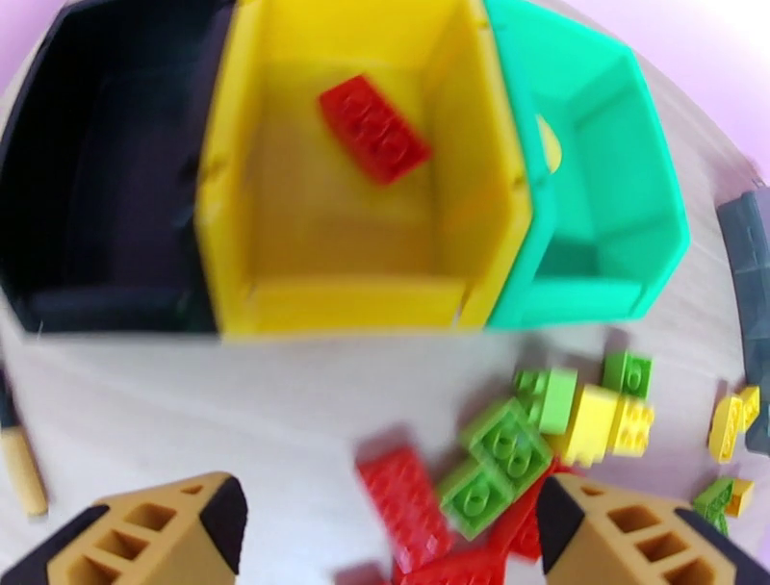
**Suppose the image is mirrored across its vertical midline. Is the green brick near x=544, y=393 then left or right of centre?
a: right
b: left**
b

**In a right-to-left scan of the image, is the green brick near x=544, y=393 met before or after the midpoint?
a: before
b: after**
a

